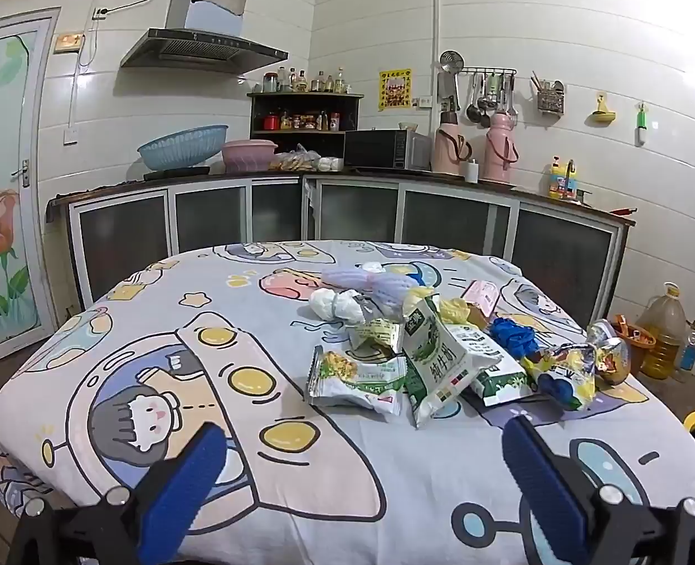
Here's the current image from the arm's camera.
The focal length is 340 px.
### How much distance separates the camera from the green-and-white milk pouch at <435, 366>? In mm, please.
About 297 mm.

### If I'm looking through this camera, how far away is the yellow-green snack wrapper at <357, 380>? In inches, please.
About 11.3 in.

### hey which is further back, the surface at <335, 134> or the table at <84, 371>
The surface at <335, 134>.

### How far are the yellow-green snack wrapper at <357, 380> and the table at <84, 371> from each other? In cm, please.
About 30.3 cm.

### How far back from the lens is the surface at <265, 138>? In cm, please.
About 239.9 cm.

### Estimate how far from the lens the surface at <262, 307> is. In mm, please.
About 482 mm.

